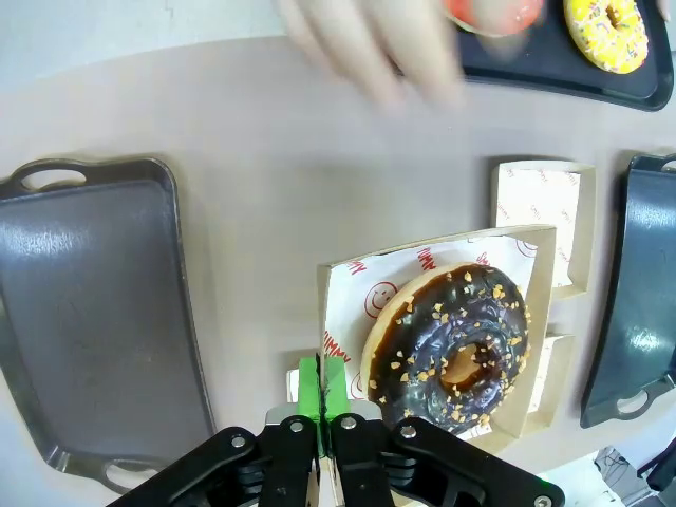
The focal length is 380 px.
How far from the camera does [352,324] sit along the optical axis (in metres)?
0.166

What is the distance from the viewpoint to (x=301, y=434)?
0.096 metres

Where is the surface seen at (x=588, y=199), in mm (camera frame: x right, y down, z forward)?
(297, -72, 369)

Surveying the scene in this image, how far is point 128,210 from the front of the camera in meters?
0.333

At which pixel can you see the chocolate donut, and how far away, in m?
[459,346], 0.168 m

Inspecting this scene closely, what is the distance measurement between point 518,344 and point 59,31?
0.489 meters

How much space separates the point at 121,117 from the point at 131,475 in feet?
1.452

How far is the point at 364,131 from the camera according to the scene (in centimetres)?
34.2

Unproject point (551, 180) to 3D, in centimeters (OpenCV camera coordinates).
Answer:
(24.1, -8.9, 36.4)

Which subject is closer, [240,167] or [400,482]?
[400,482]

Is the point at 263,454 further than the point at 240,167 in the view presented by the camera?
No

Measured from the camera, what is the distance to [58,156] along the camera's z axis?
311mm

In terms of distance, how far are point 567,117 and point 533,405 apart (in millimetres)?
367

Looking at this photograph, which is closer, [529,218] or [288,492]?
[288,492]

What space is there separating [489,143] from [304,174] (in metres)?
0.191

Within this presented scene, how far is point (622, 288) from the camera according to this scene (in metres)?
0.406

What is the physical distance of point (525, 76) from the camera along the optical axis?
325mm

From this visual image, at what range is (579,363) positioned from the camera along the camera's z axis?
437mm
